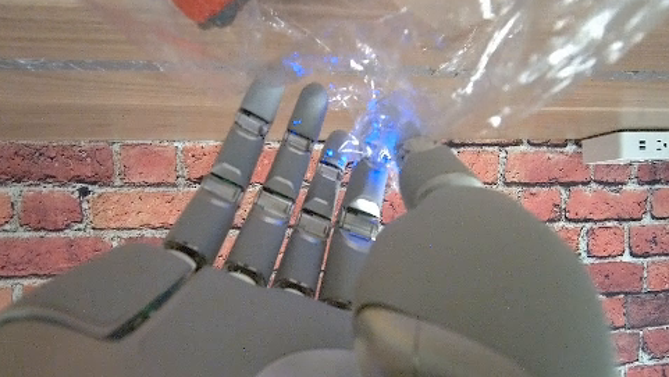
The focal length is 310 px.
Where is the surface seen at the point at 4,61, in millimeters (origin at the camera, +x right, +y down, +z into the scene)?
(-251, -88, 230)

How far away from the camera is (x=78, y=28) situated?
0.637 ft

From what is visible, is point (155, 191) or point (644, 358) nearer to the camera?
point (155, 191)

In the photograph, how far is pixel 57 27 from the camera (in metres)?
0.192

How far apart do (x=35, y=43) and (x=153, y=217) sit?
12.80 inches

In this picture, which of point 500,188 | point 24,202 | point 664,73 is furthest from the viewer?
point 500,188

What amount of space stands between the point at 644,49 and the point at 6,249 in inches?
31.43

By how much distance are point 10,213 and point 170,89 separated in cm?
40.0

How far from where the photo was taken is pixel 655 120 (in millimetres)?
500

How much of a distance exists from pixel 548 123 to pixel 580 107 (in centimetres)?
7.3

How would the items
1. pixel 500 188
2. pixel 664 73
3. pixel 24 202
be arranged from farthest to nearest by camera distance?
pixel 500 188 → pixel 24 202 → pixel 664 73

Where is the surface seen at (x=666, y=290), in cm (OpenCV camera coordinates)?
(68.6, 19.8, 66.4)

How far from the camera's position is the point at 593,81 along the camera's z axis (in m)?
0.322

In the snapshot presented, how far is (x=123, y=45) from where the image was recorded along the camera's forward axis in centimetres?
21.5

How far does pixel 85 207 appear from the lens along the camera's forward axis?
473 millimetres

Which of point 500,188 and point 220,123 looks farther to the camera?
point 500,188

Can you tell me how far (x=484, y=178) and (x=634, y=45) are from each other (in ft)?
1.151

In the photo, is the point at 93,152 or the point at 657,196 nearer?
the point at 93,152

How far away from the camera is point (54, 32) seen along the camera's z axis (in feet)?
0.647

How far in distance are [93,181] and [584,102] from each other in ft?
2.268

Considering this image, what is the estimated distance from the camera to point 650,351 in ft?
2.153

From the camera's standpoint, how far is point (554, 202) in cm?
61.6

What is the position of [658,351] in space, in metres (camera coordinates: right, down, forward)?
(0.676, 0.318, 0.660)
